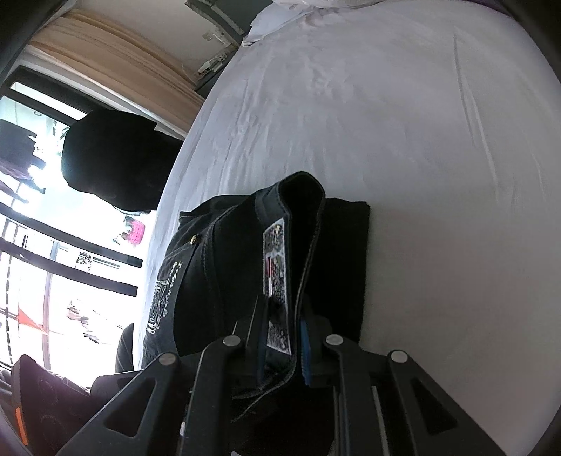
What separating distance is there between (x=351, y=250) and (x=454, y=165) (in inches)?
4.61

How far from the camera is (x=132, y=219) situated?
7.519 ft

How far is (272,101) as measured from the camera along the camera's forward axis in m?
0.321

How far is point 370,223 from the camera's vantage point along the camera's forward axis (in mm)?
155

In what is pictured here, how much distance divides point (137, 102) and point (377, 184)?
1.722m

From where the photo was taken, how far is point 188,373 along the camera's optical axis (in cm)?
6.4

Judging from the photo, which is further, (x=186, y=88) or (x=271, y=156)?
(x=186, y=88)

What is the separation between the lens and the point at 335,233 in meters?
0.158

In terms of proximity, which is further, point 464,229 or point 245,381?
point 464,229

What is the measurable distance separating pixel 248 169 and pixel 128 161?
2.904ft

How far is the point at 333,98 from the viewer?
0.757ft

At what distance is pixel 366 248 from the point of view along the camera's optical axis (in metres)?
0.147

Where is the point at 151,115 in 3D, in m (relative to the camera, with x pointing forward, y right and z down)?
(1.139, -0.933, -0.904)

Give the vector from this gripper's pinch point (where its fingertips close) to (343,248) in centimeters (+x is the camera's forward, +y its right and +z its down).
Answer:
(2.3, 4.4, -3.1)

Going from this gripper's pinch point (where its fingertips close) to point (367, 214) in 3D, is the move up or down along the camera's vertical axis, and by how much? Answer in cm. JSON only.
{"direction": "up", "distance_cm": 5.7}

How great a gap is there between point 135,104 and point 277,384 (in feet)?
5.782

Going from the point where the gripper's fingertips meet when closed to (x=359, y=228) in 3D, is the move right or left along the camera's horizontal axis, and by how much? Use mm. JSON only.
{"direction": "right", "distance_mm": 56}

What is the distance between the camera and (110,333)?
1.767 metres

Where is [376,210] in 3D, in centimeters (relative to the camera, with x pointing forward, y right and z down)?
(15.6, 7.5, -2.4)

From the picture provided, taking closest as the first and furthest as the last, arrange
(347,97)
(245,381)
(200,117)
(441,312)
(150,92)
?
(245,381)
(441,312)
(347,97)
(200,117)
(150,92)

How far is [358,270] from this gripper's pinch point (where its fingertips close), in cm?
5.7

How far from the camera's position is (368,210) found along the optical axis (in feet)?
0.496

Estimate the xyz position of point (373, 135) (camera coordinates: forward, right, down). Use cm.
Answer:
(17.8, 9.0, -10.3)

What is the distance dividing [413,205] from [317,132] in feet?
0.463

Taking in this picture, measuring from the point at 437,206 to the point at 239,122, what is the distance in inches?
14.45

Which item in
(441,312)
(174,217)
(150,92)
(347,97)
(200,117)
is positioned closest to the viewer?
(441,312)
